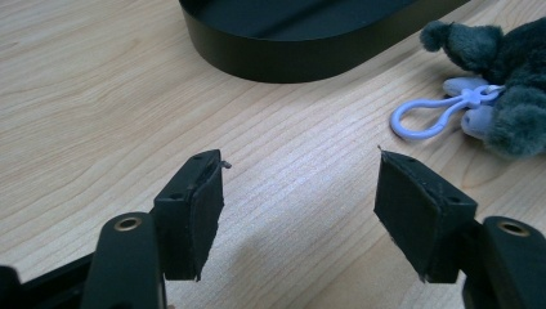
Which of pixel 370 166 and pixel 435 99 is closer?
pixel 370 166

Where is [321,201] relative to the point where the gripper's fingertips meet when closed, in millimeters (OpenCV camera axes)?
(13, 15, 20)

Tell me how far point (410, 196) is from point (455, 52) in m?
0.12

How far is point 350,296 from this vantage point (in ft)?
0.36

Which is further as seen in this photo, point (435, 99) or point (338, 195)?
point (435, 99)

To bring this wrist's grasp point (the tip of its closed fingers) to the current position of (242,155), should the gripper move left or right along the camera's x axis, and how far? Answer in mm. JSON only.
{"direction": "left", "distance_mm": 26}

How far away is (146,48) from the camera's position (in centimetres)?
20.7

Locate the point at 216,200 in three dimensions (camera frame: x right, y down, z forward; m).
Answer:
(-0.018, 0.015, 0.091)

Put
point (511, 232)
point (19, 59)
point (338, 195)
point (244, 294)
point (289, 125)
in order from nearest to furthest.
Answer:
point (511, 232), point (244, 294), point (338, 195), point (289, 125), point (19, 59)

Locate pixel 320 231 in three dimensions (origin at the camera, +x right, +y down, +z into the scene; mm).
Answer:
(21, 34, 125)

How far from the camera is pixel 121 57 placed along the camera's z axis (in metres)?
0.20

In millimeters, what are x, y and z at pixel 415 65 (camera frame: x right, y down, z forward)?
(94, -60, 185)

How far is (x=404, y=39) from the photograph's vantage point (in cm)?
20.0

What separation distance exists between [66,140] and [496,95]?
0.767 feet

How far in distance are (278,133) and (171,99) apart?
0.07 metres

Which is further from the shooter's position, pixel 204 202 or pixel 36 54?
pixel 36 54

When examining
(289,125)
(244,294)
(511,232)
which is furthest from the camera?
(289,125)

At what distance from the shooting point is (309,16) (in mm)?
217

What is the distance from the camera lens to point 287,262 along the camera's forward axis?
0.388ft

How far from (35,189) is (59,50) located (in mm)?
124

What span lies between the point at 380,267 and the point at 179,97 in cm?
14.6

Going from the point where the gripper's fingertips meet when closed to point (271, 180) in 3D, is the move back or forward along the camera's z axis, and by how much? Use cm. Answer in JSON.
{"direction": "forward", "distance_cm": 2.7}

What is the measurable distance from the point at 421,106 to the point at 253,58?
10.1 cm

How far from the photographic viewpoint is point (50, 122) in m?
0.17

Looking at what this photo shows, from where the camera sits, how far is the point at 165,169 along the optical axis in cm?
14.7

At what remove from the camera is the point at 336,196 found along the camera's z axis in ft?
0.44

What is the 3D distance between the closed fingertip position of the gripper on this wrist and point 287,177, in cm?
2.8
